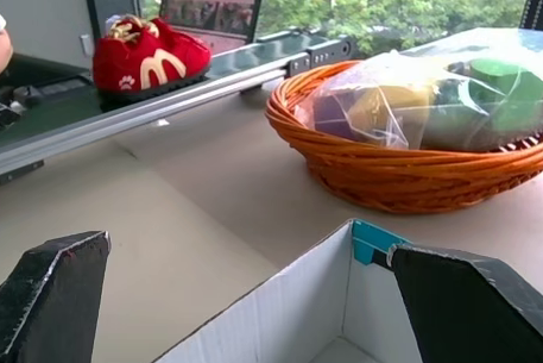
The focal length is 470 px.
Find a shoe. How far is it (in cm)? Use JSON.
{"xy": [144, 61], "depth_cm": 52.9}
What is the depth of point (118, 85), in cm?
52.7
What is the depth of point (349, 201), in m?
0.403
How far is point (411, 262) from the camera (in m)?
0.096
